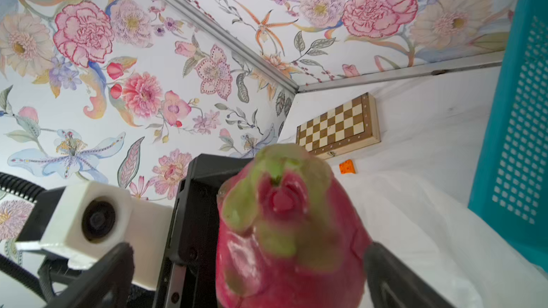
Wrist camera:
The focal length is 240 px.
If you want to line up with the teal basket located at <518, 159>, is it a left or a right move?
right
left or right to line up w/ the dragon fruit located at <295, 241>?
right
How far does the camera sit from the dragon fruit located at <295, 241>, in cm?
10.2 cm
what's the forward distance to the teal basket located at <518, 159> from the fingertips along the gripper's pointing direction
Measure in cm.
18.0 cm
